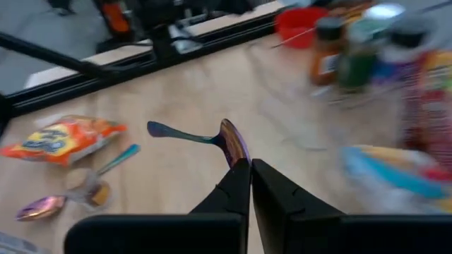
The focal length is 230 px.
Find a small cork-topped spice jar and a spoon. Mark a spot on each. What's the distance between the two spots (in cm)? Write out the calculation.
Small cork-topped spice jar: pixel (88, 190), depth: about 28.5 cm
Spoon: pixel (47, 205), depth: about 30.8 cm
Gap across the image: about 7.6 cm
Depth gap = 30.8 - 28.5 = 2.3 cm
Total distance = sqrt(gap across the image^2 + depth gap^2) = sqrt(7.6^2 + 2.3^2) = 7.9 cm
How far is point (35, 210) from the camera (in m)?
0.301
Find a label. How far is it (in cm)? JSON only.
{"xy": [328, 62], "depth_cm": 38.1}
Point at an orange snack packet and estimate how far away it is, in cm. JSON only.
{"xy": [74, 137], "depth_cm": 34.0}
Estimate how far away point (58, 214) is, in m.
0.313
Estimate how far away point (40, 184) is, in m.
0.352
